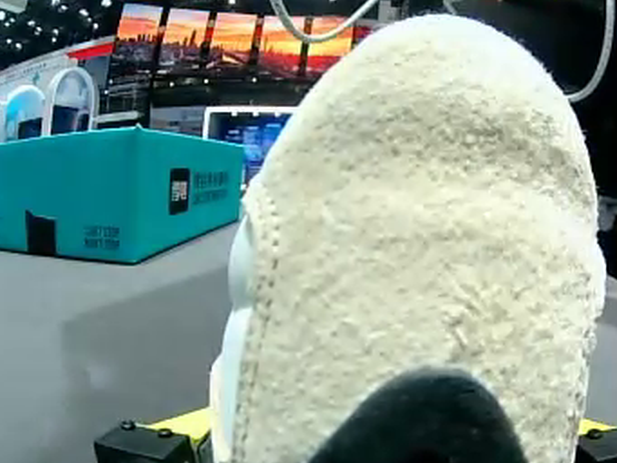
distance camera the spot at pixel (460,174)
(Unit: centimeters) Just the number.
5.5
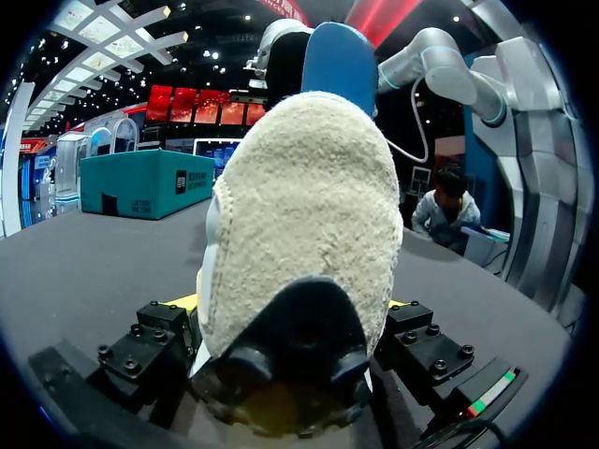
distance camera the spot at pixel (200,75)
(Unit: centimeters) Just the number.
381.0
